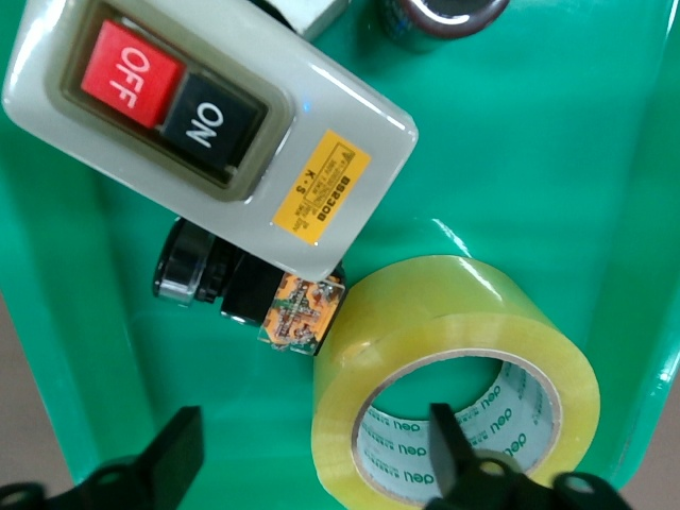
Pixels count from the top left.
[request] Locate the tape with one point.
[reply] 457,384
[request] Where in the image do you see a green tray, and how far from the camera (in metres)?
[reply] 553,139, 0.159 m
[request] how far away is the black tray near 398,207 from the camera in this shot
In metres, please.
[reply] black tray not found
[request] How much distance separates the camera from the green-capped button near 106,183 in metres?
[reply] green-capped button not visible
